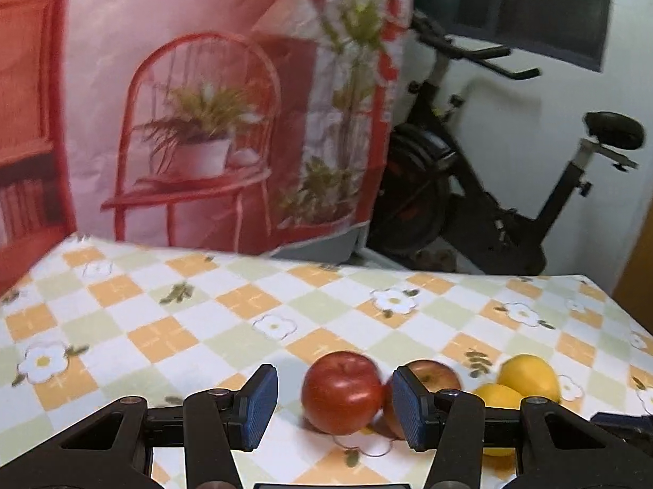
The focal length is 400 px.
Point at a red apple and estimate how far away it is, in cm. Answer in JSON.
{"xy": [341, 390], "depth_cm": 26.9}
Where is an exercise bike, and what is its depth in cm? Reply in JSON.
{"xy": [419, 208], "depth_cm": 142.7}
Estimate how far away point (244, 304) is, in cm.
43.5
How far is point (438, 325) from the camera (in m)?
0.451
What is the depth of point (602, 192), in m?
1.192
